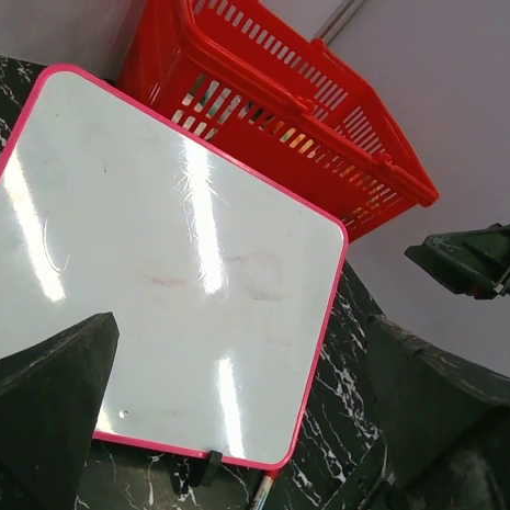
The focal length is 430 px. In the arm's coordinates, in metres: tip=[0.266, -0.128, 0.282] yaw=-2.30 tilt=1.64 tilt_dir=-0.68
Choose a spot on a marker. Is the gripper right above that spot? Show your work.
Marker: at (258, 503)
Going straight down, the gripper lands at: (12, 508)
Gap right in the picture ≈ 0.222 m
Gap up in the picture ≈ 0.041 m
Picture right, in the arm's axes = (cos(yaw), sin(yaw)) = (cos(-2.30), sin(-2.30)) = (-0.666, -0.746)
Picture up, in the arm's axes = (-sin(yaw), cos(yaw)) = (0.746, -0.666)
Move = gap right × picture right + gap up × picture up = 0.222 × (-0.666, -0.746) + 0.041 × (0.746, -0.666) = (-0.117, -0.193) m
Goal = tip + move = (0.266, -0.128) + (-0.117, -0.193) = (0.149, -0.321) m
Length of the move = √((-0.117)² + (-0.193)²) = 0.226 m
Lined up (within 0.02 m)? 0.226 ≥ 0.02, so no
